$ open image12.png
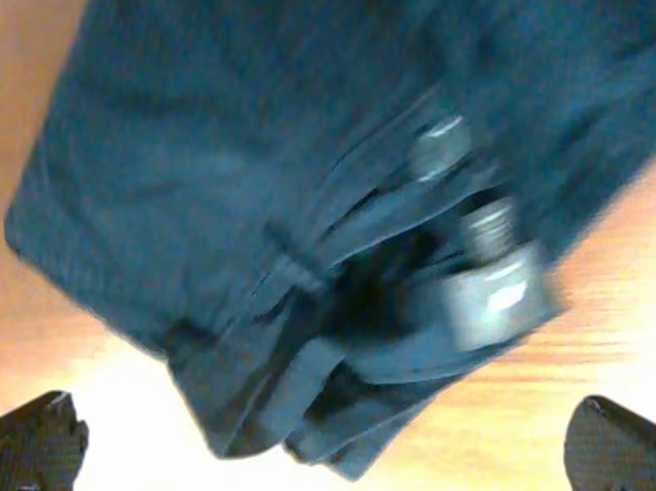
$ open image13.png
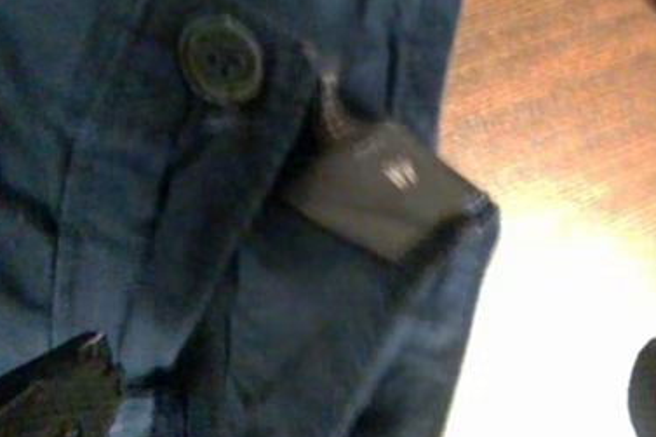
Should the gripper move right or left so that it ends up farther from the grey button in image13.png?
right
